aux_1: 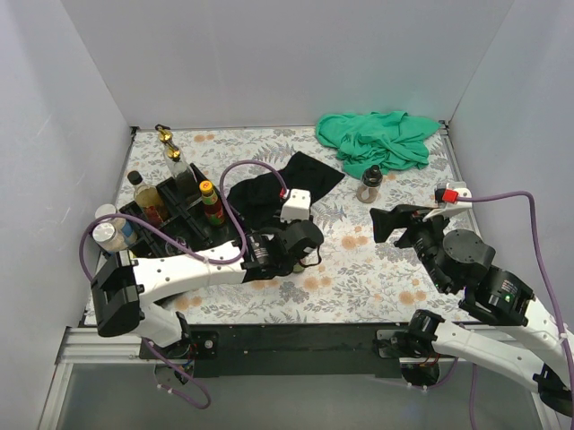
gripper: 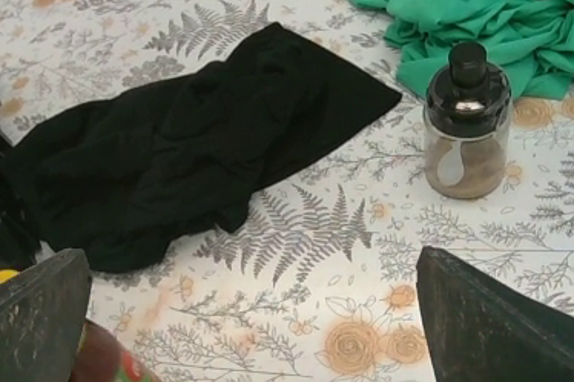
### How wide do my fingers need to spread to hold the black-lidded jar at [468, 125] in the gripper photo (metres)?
Approx. 0.060 m.

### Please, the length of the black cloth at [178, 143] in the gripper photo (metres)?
Approx. 0.360 m.

